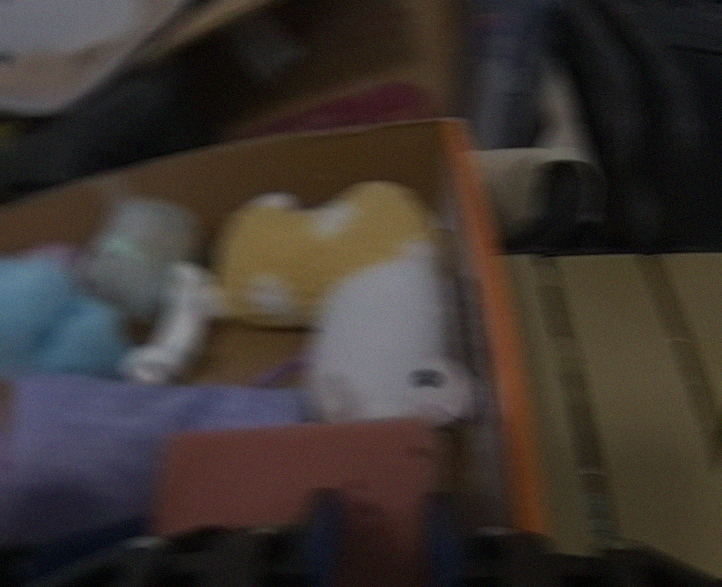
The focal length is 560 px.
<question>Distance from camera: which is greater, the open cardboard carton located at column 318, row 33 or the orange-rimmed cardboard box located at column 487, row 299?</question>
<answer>the open cardboard carton</answer>
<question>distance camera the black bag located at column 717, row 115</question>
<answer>roughly 39.8 cm</answer>
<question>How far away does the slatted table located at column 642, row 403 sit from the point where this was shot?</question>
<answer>roughly 21.6 cm</answer>
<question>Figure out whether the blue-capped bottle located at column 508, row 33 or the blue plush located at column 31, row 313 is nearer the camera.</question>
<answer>the blue plush</answer>
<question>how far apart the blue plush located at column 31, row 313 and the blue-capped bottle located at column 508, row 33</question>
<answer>roughly 33.9 cm</answer>
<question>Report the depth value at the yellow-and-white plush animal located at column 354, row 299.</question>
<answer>roughly 21.4 cm</answer>
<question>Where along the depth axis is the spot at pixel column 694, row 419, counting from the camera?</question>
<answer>roughly 20.5 cm</answer>
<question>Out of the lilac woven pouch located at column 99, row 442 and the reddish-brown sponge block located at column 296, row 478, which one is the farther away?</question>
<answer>the lilac woven pouch</answer>
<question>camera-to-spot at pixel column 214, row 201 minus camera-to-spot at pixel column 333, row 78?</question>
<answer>roughly -12.1 cm</answer>
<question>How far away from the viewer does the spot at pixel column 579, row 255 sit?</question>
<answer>roughly 28.3 cm</answer>
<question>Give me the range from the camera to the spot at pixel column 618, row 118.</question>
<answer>roughly 25.0 cm</answer>
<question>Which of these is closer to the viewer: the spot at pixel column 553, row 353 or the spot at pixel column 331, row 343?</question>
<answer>the spot at pixel column 331, row 343</answer>
